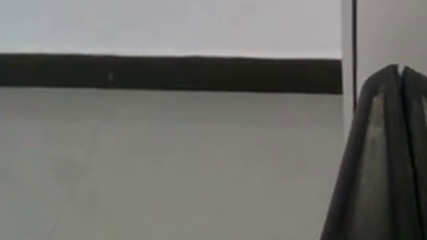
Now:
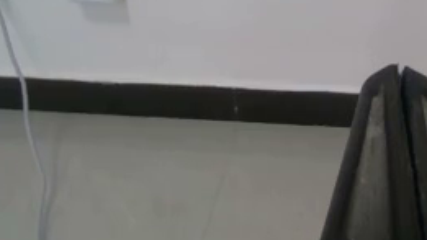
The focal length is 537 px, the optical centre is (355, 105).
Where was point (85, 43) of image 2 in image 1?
out of view
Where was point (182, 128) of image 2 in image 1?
[48, 98]
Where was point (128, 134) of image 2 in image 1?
out of view
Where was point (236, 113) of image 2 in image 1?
[104, 81]
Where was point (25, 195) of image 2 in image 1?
out of view
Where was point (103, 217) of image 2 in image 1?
out of view
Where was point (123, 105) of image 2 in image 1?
out of view
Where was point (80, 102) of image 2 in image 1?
out of view
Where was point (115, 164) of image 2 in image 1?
out of view
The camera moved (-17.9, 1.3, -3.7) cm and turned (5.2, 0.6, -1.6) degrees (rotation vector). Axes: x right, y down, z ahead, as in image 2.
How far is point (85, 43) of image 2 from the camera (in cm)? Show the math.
Same point in image 1: out of view, so can't triangulate
Depth by eye ≈ 70.3 cm
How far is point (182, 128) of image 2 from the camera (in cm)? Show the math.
Same point in image 1: (48, 98)
Lens distortion: small
With the camera's turn undone = (48, 98) rotated by (-5.2, -0.6, 1.6) degrees = (39, 138)
Parallax in x = 39 - 182 = -143 px
Pixels from centre = 39 - 355 = -316 px
Depth = (focal length × move right - pixels from centre × move ahead) / parallax = (537 × (-17.9) - (-316) × (-3.7)) / (-143) = (-9612.3 - 1169.2) / (-143) = -10781.5 / (-143) = 75.4 cm
